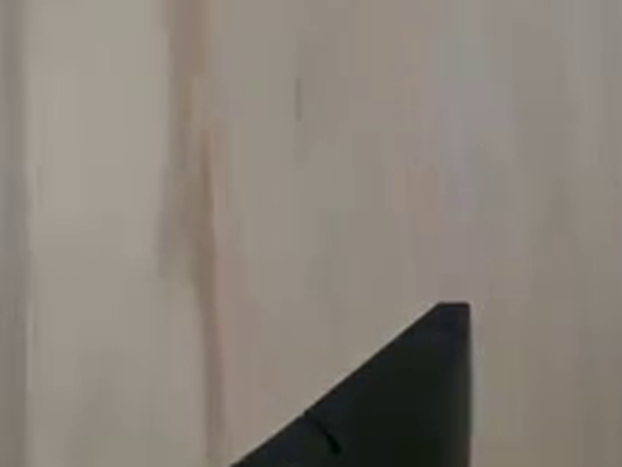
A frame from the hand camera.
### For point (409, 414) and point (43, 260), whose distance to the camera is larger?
point (43, 260)

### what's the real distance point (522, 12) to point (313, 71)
4.9 cm

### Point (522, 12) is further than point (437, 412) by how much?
11.1 cm

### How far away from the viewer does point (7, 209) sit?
23.4 cm

